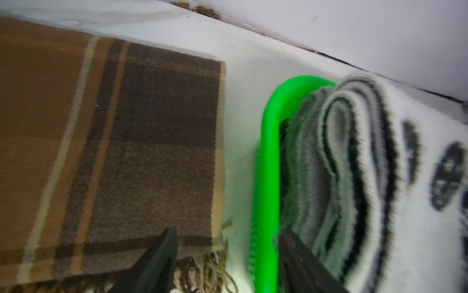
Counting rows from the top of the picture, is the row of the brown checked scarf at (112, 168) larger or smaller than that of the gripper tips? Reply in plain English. The row number is smaller for the brown checked scarf at (112, 168).
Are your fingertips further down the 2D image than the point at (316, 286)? No.
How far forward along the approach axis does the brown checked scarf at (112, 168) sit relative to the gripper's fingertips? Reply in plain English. The gripper's remaining advance to be level with the brown checked scarf at (112, 168) is 64 mm.
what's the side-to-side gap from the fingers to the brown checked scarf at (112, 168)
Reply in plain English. To be in line with the brown checked scarf at (112, 168), the fingertips should slide 110 mm to the left.
